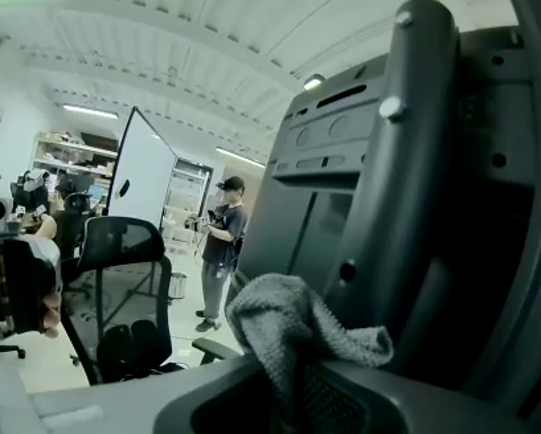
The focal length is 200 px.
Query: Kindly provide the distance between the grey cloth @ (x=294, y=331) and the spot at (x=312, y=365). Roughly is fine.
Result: 2cm
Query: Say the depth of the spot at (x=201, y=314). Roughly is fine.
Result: 220cm
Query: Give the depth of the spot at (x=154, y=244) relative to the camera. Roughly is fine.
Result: 78cm
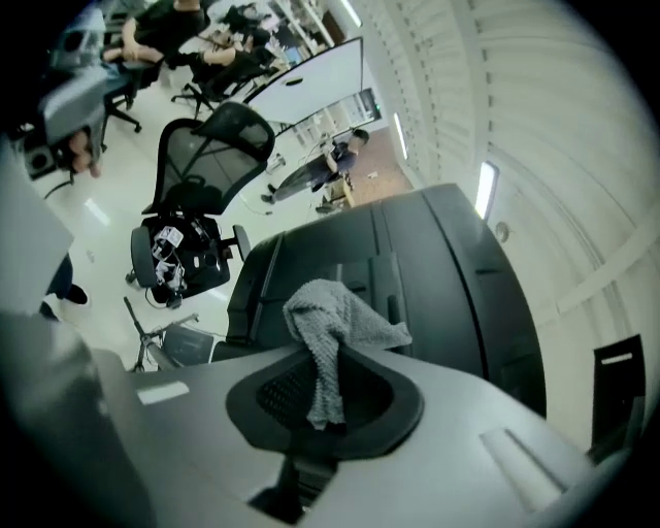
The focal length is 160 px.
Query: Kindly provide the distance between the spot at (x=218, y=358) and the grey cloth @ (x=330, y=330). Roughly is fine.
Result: 40cm
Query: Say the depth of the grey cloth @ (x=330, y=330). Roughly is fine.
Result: 9cm
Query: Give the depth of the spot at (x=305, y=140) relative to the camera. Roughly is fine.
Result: 359cm
